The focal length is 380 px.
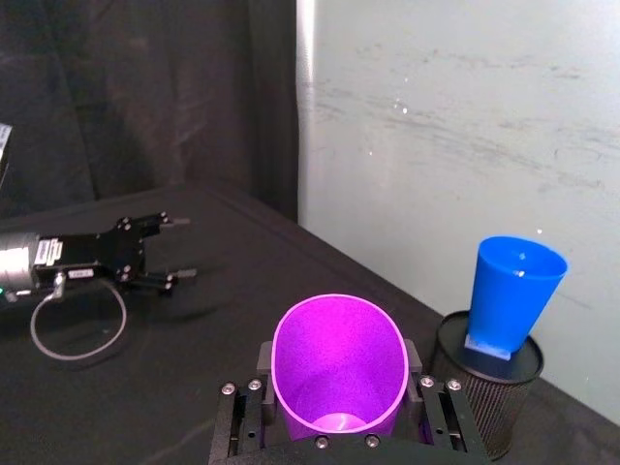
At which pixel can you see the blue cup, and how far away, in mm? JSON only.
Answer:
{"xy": [513, 295], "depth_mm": 277}

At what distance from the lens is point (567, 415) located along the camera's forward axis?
1.210 ft

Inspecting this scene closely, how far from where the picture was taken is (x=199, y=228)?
68.9cm

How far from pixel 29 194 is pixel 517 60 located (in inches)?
34.41

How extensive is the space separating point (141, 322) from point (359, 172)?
0.640m

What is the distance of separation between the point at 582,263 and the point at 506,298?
41.2cm

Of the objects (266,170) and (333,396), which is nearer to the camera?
(333,396)

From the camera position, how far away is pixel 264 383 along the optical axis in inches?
5.54

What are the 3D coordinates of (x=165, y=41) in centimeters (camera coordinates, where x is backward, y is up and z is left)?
(-74.3, 37.7, 28.3)

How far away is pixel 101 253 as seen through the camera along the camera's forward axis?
1.281 ft

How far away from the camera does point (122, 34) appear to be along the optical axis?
2.282 ft

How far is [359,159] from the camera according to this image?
0.936 m

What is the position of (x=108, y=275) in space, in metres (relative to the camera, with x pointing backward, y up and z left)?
(-0.395, -0.044, 0.209)

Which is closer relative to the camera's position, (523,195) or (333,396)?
(333,396)

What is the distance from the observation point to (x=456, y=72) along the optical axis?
2.201 feet

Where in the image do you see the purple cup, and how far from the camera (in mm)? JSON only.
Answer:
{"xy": [339, 363], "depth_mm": 171}

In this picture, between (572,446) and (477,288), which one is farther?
(572,446)

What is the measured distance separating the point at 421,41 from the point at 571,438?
66.1cm

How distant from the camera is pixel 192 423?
348mm
